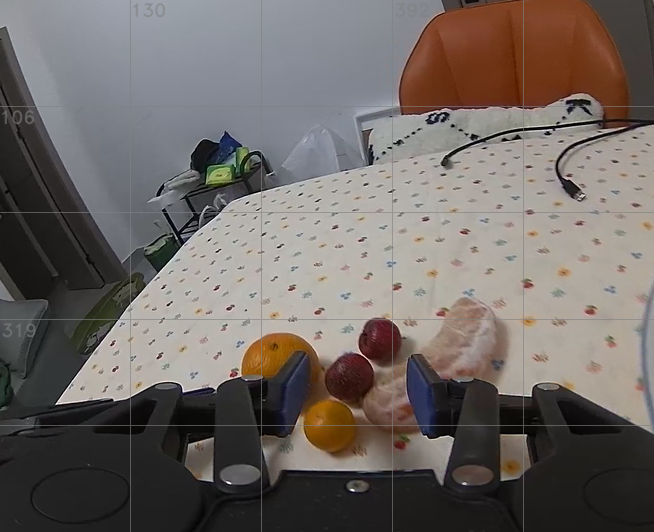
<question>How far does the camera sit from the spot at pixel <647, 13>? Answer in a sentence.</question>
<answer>The z-distance from the camera to the spot at pixel <647, 13> is 91.9 centimetres.</answer>
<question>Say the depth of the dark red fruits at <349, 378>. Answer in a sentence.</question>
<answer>Along the camera's viewing axis, the dark red fruits at <349, 378> are 19.2 centimetres out.</answer>
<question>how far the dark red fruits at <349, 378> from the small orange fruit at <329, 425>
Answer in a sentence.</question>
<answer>The 3D distance between the dark red fruits at <349, 378> and the small orange fruit at <329, 425> comes to 2.8 centimetres.</answer>
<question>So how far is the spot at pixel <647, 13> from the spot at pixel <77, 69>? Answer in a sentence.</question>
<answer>From the spot at pixel <647, 13> to the spot at pixel <77, 69> it is 297.9 centimetres.</answer>
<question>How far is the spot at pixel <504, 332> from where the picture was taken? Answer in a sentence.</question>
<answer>The spot at pixel <504, 332> lies at roughly 20.0 centimetres from the camera.</answer>
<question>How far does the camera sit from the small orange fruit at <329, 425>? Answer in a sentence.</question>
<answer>In camera coordinates, the small orange fruit at <329, 425> has a depth of 17.3 centimetres.</answer>
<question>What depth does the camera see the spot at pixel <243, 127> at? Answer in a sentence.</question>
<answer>Along the camera's viewing axis, the spot at pixel <243, 127> is 185.4 centimetres out.</answer>
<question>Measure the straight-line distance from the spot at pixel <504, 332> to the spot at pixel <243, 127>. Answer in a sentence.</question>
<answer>The real-world distance between the spot at pixel <504, 332> and the spot at pixel <243, 127> is approximately 187.8 centimetres.</answer>
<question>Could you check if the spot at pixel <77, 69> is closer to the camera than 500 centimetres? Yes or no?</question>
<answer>Yes.</answer>
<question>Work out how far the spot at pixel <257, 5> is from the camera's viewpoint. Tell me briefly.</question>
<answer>The spot at pixel <257, 5> sits 145.3 centimetres from the camera.</answer>
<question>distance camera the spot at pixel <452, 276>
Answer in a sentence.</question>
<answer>Looking through the camera, the spot at pixel <452, 276> is about 25.4 centimetres away.</answer>
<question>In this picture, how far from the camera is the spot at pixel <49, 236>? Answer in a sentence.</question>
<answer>The camera is separated from the spot at pixel <49, 236> by 258.0 centimetres.</answer>
